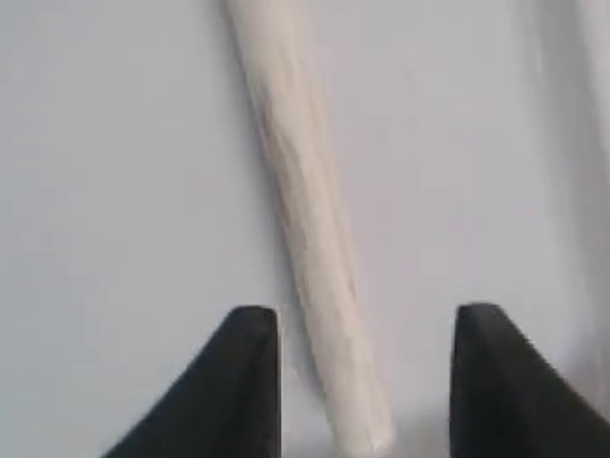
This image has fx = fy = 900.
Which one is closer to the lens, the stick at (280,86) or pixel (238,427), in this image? pixel (238,427)
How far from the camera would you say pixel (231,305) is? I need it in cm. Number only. 21.9
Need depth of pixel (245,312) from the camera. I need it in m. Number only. 0.115
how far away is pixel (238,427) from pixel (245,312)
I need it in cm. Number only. 2.6
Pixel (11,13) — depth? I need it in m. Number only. 0.201
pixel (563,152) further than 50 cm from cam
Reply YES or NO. NO
